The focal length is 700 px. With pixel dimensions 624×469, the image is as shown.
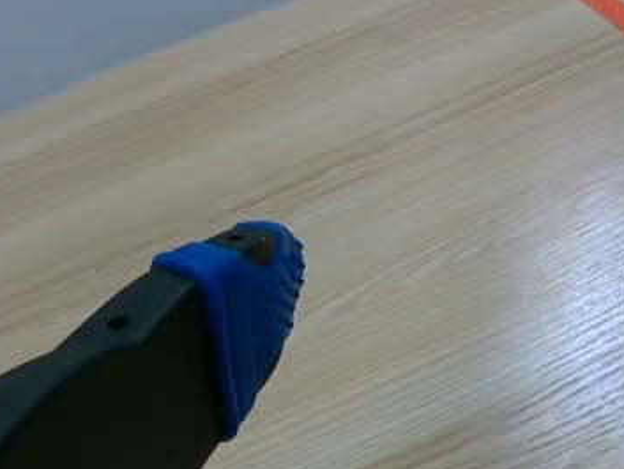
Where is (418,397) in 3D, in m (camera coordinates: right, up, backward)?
(0.045, -0.069, -0.292)

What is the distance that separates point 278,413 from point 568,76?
0.844ft

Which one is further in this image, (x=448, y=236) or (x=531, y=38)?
(x=531, y=38)

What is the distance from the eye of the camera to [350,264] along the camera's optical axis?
351 mm

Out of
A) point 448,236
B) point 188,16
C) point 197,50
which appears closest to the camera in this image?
point 448,236

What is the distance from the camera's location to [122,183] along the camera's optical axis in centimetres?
45.2

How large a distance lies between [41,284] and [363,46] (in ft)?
0.828

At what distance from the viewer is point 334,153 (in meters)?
0.412

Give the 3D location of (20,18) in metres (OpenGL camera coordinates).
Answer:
(-0.321, 0.240, -0.816)

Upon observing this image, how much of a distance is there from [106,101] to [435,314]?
1.048ft

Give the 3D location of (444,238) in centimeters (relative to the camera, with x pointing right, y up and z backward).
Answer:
(6.7, -0.2, -34.5)

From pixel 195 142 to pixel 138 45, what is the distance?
0.573 metres

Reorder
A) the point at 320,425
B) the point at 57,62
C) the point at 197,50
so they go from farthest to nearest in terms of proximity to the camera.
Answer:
1. the point at 57,62
2. the point at 197,50
3. the point at 320,425

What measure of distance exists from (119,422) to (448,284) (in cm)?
25.1

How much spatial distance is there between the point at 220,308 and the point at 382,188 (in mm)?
280

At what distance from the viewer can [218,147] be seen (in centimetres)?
44.8

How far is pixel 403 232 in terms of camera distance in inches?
13.99

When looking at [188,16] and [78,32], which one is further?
[188,16]

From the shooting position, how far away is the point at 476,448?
269mm

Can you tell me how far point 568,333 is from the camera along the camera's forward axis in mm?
289

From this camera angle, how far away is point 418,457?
0.274m

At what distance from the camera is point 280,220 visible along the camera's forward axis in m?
0.388

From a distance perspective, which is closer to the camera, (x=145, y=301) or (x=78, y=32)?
(x=145, y=301)
